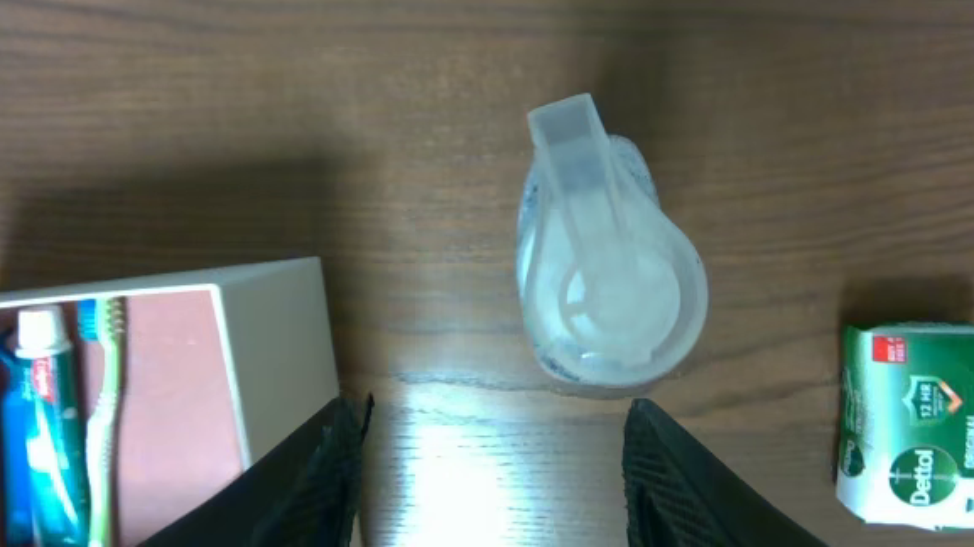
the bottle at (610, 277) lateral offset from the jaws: 22 millimeters right
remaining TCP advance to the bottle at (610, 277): 18 millimeters
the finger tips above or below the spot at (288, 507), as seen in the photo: above
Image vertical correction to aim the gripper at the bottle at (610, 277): up
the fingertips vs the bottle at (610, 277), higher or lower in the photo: lower
